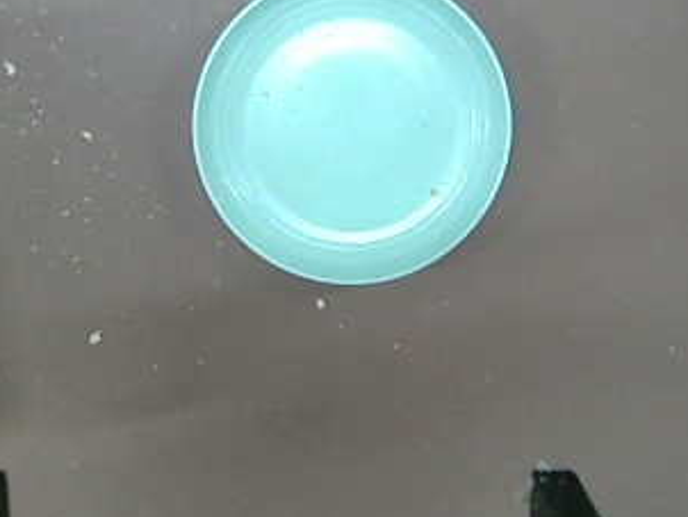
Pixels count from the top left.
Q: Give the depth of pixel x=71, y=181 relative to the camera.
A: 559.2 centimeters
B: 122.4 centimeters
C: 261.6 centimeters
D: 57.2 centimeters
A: D
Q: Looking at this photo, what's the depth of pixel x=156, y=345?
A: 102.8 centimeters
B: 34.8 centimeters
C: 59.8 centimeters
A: C
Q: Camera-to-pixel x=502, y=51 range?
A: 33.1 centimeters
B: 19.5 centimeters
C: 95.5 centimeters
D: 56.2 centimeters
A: D
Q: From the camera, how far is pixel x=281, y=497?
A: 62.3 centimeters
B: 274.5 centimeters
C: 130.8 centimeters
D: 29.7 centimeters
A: A
